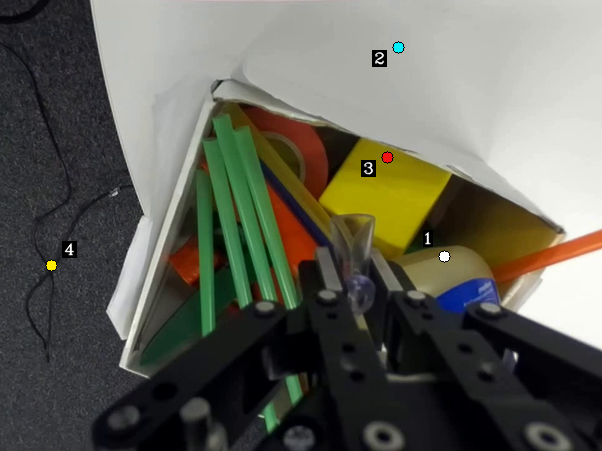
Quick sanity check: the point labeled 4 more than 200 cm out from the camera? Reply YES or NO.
NO
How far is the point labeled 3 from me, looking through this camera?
22.5 cm
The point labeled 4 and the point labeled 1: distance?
127.6 cm
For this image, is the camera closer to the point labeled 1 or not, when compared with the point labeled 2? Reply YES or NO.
YES
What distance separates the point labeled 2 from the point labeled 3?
8.1 cm
